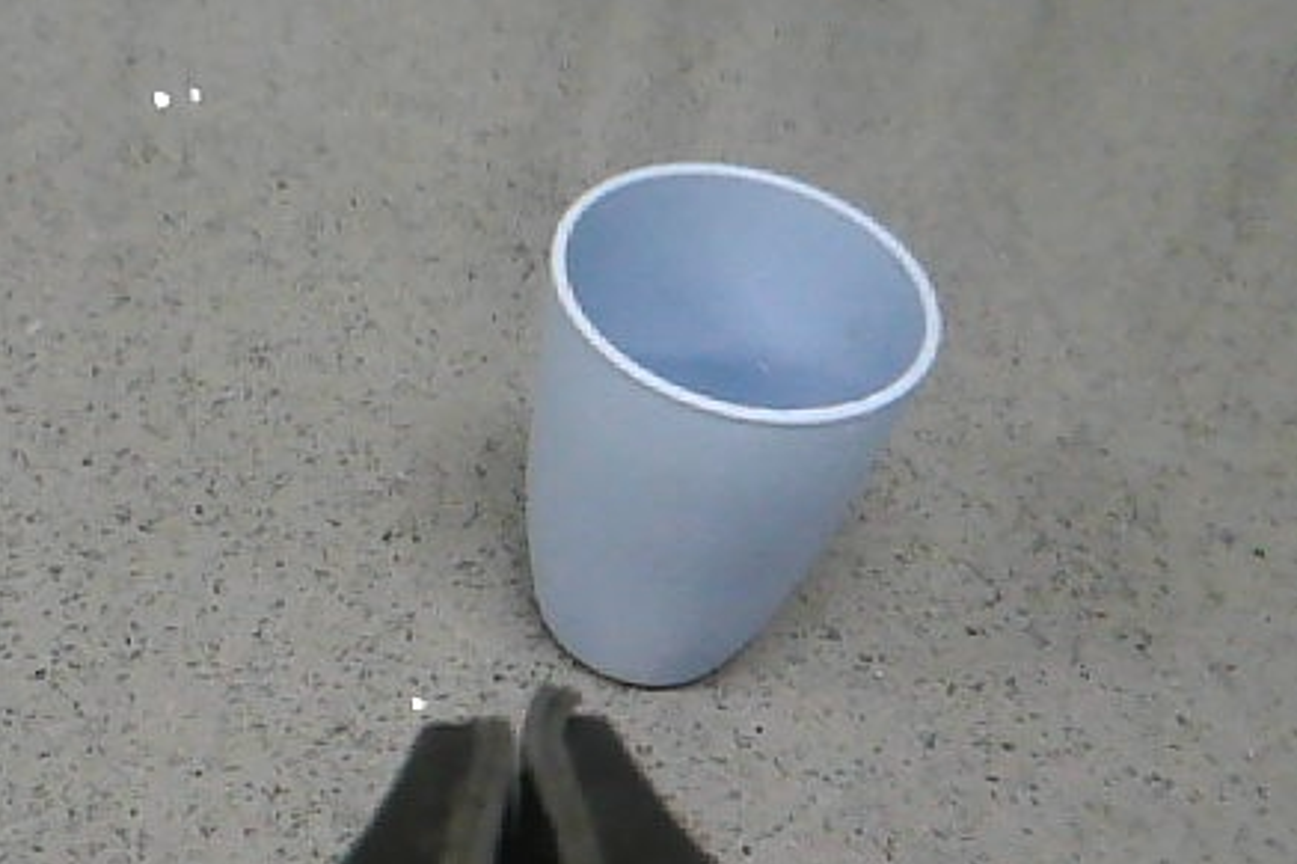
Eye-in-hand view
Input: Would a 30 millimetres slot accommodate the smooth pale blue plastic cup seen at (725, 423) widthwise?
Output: No
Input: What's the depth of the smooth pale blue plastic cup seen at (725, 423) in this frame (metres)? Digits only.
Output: 0.259
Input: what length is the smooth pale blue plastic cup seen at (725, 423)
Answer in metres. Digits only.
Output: 0.116
